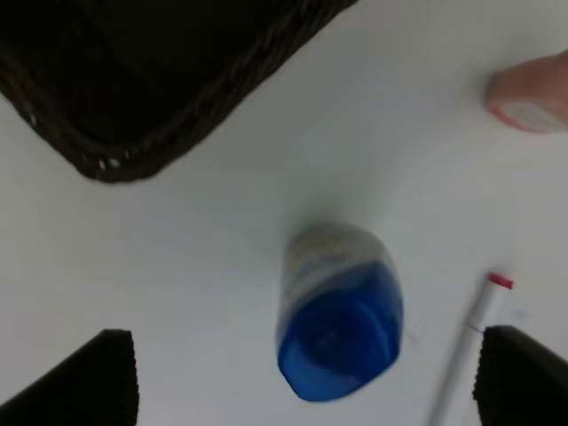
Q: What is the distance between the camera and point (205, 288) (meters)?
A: 0.345 meters
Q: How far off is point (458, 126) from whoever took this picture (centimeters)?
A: 33.6 centimeters
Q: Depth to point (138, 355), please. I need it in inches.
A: 13.7 inches
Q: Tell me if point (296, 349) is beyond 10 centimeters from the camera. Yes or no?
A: Yes
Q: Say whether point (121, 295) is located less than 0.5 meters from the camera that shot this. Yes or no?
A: Yes
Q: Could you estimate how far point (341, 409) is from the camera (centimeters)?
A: 35.9 centimeters
